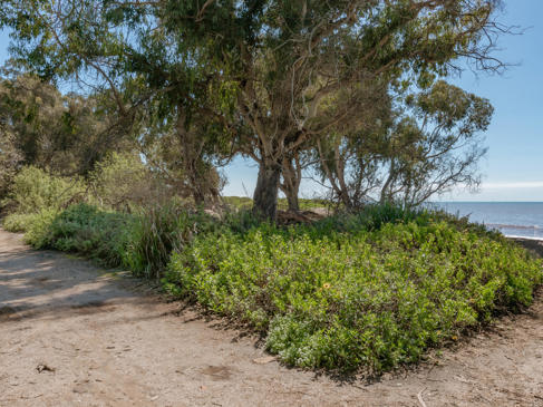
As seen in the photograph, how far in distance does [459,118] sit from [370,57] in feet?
37.1

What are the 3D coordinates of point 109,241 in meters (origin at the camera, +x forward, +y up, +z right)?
(8.35, -0.78, -3.31)

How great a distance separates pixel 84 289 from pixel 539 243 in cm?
1162

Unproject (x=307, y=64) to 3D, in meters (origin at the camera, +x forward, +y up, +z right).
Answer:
(9.35, 3.18, 0.81)

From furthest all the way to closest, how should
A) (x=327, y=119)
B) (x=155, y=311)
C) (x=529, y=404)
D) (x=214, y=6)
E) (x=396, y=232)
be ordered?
(x=327, y=119)
(x=214, y=6)
(x=396, y=232)
(x=155, y=311)
(x=529, y=404)

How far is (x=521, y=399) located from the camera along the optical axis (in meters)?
2.90

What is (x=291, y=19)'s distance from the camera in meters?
8.75

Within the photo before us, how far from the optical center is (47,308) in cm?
515

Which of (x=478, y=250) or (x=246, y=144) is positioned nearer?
(x=478, y=250)

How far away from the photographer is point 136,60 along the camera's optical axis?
9.45 metres

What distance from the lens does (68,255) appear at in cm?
895

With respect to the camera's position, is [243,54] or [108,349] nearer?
[108,349]

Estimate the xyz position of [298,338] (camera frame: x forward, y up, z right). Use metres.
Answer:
(3.76, -1.24, 0.24)

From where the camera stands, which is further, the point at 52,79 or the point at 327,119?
the point at 327,119

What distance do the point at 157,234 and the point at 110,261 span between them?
67.6 inches

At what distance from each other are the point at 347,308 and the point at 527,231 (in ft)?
120

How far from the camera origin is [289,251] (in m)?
5.37

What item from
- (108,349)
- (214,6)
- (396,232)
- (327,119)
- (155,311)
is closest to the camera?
(108,349)

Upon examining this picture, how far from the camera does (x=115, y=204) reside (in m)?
13.5

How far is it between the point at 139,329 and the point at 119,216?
6.27 meters

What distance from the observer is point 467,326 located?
427 cm

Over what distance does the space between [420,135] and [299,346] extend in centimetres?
1716

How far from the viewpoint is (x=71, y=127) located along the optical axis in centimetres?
1045
